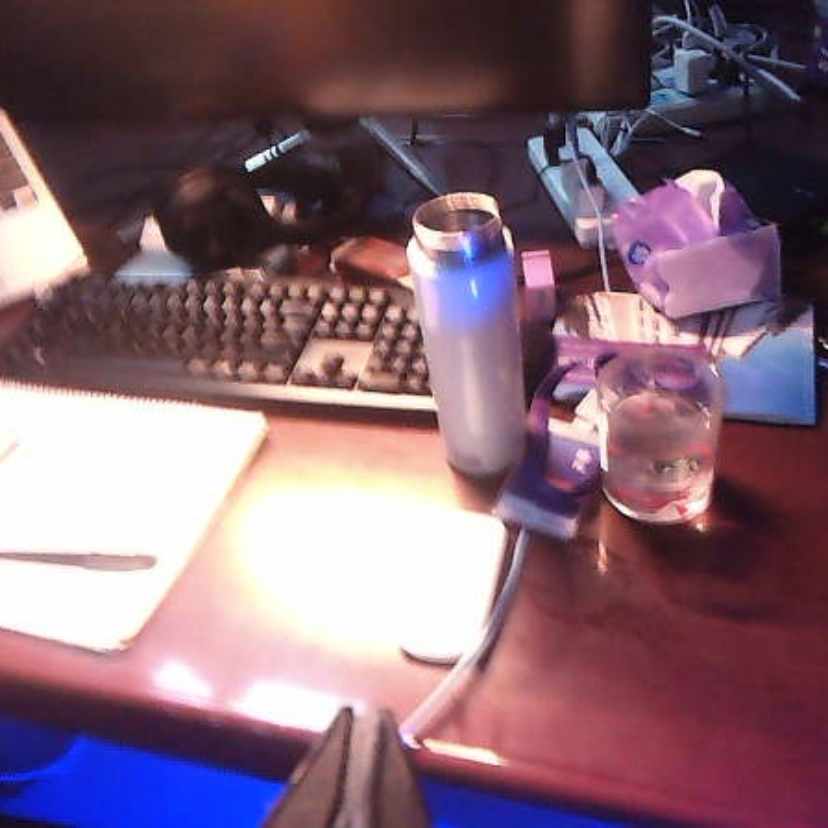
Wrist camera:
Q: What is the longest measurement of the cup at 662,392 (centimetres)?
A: 11.5 cm
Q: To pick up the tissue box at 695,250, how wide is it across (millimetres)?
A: 135 mm
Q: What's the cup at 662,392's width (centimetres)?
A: 7.2 cm
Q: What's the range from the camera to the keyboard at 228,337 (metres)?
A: 0.746 m
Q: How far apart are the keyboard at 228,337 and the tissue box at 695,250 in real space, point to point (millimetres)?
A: 405 mm
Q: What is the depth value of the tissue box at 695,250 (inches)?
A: 26.3 in
